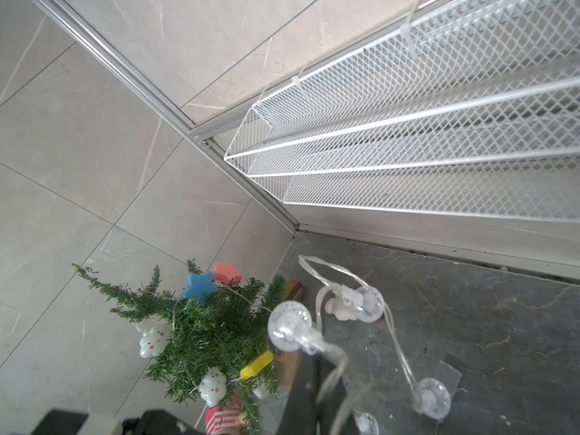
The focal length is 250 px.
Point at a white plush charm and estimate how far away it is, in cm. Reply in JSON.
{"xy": [212, 387], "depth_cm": 40.3}
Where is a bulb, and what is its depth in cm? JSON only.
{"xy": [436, 401], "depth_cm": 40.6}
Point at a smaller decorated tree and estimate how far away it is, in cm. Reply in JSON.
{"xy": [227, 344], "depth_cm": 39.9}
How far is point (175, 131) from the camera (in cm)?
65.5
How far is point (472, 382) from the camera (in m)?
0.40
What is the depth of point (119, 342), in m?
0.61
